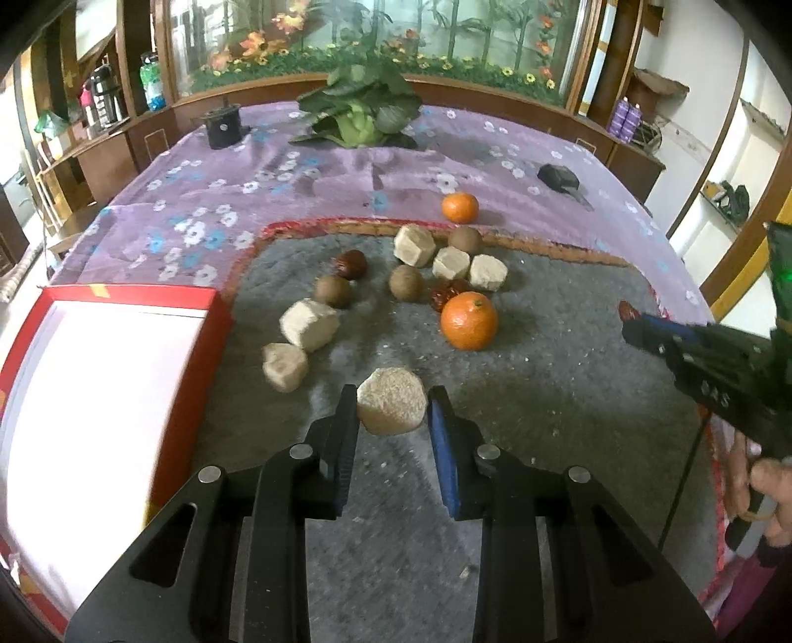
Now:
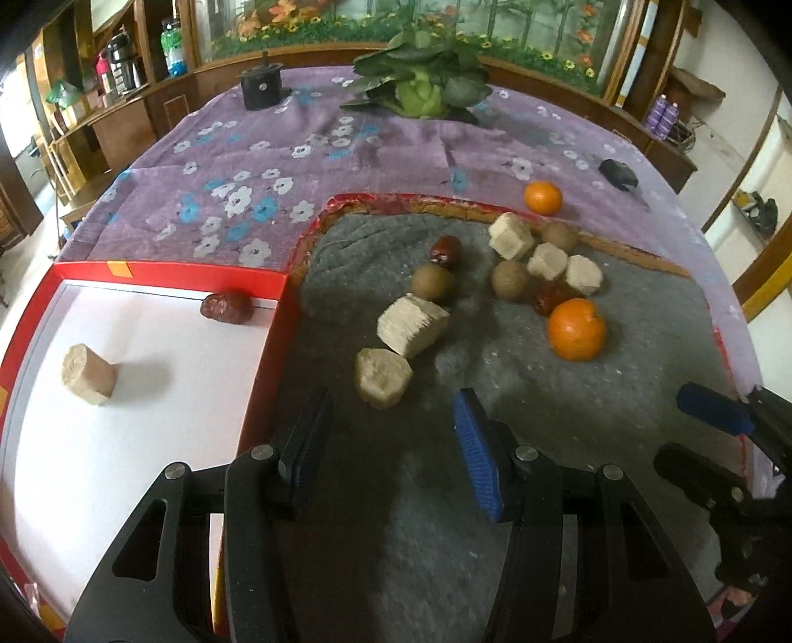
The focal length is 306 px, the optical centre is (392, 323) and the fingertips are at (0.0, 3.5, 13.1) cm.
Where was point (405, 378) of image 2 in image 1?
[299, 364]
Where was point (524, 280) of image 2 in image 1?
[414, 281]
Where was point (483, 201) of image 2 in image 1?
[396, 217]
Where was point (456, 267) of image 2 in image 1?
[359, 276]
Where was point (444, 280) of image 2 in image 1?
[339, 286]
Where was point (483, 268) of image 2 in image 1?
[383, 274]
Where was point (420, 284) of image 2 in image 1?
[318, 291]
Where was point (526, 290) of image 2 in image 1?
[419, 289]
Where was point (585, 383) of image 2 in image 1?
[486, 371]
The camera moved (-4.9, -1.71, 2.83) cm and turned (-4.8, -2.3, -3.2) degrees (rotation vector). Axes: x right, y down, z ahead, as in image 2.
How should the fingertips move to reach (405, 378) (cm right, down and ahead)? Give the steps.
In image 1: (299, 364)
Lens distortion: small
With the camera's turn undone = (299, 364) rotated by (4.8, 2.3, 3.2) degrees = (311, 333)
Disparity in x = 311 - 405 = -94 px
Pixels from centre = 311 - 392 = -81 px
Depth = (focal length * move right - pixels from centre * move ahead) / disparity = (306 * (-4.9) - (-81) * 2.83) / (-94) = (-1499.4 - (-229.23)) / (-94) = -1270.17 / (-94) = 13.5 cm
Right of the camera = (x - centre x) * depth / focal length = (405 - 392) * 13.5 / 306 = 0.6 cm
Down from the camera = (y - centre y) * depth / focal length = (378 - 323) * 13.5 / 306 = 2.4 cm
Offset = (right, down, depth) - fingertips = (0.6, 2.4, 13.5) - (0.0, 3.5, 13.1) = (0.6, -1.1, 0.4) cm
Between the fingers? maybe
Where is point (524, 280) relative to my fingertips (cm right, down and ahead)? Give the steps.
In image 1: (414, 281)
Lens distortion: too large to triangulate
Estimated depth ≈ 15.7 cm
Right of the camera ≈ 7.3 cm
Down from the camera ≈ -2.3 cm
Offset = (right, down, depth) - fingertips = (7.3, -2.3, 15.7) - (0.0, 3.5, 13.1) = (7.3, -5.8, 2.6) cm
Between the fingers? no
